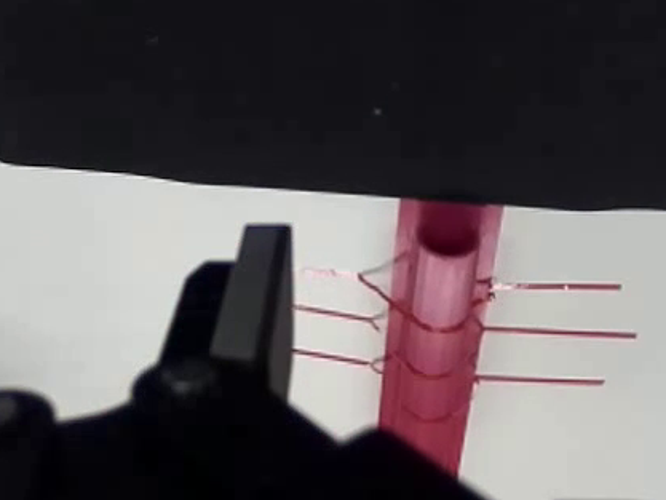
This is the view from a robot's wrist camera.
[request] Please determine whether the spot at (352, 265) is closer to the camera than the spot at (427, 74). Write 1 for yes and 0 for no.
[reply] 0
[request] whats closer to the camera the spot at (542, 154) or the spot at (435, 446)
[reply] The spot at (542, 154)
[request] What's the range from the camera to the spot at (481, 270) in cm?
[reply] 48.3 cm
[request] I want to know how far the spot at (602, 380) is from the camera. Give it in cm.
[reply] 52.7 cm
